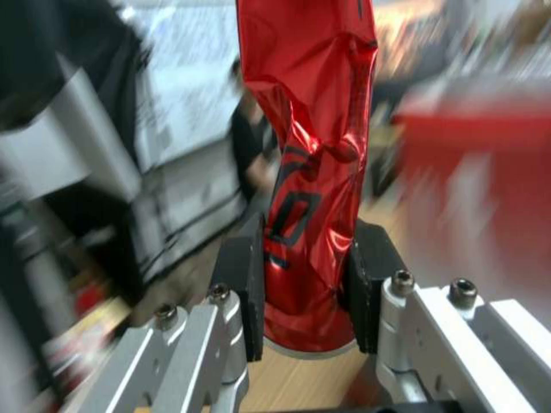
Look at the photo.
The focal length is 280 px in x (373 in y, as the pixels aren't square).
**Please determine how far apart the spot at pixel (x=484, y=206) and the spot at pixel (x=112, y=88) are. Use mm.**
I'd say 999 mm.

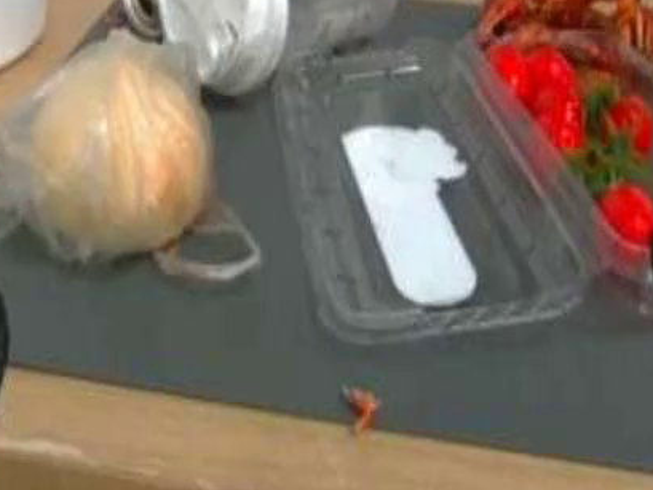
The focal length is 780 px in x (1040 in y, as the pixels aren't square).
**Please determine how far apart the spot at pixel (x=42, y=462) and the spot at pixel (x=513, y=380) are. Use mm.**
I'd say 170 mm.

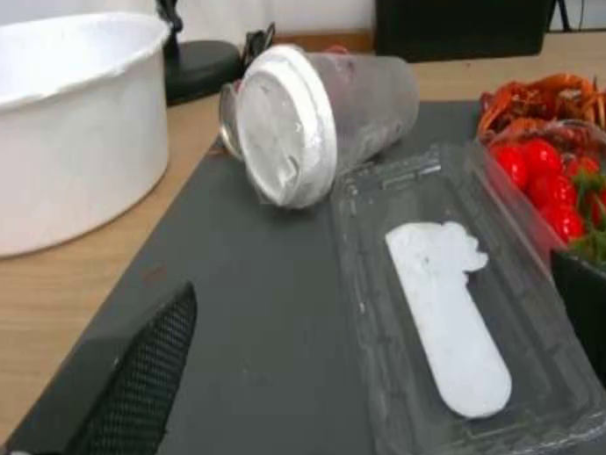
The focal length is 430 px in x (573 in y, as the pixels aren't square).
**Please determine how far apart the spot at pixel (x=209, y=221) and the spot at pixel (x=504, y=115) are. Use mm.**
I'd say 263 mm.

